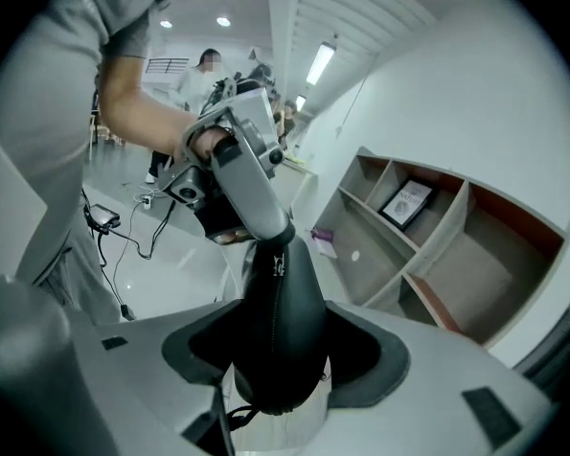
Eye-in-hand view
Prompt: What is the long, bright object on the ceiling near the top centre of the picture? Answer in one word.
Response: light

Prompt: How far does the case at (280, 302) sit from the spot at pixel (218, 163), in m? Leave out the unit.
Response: 0.105

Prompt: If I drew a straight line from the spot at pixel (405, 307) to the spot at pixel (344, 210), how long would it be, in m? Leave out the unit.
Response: 0.635

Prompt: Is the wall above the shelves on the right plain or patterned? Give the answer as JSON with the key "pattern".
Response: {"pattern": "plain"}

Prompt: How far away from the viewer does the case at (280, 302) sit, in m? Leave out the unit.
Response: 0.088

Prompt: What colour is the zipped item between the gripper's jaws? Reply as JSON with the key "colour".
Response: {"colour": "black"}

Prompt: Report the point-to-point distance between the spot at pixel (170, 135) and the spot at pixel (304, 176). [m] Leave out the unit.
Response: 1.244

